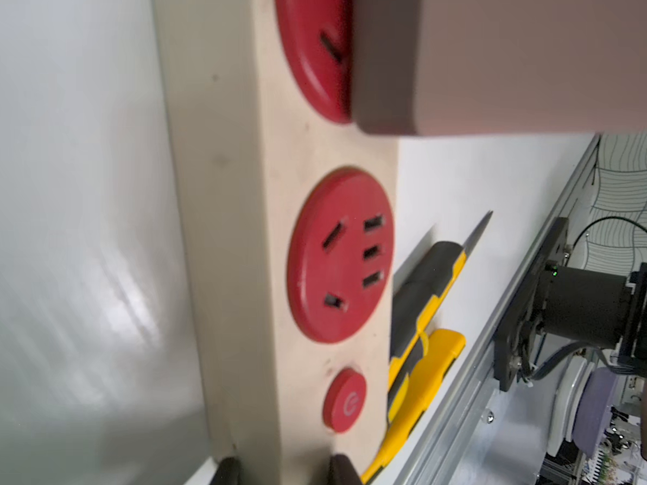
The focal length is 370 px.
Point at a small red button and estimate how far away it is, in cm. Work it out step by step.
Location: (347, 391)
Opposite edges: (330, 427), (359, 373)
Span in the image = sqrt((359 - 330)**2 + (427 - 373)**2) = 61 px
True span ~ 1.4 cm
Depth = focal length * true span / span in the image = 370 * 1.4 / 61 = 8.5 cm
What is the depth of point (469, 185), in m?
0.195
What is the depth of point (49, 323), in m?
0.065
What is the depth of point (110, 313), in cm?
7.3
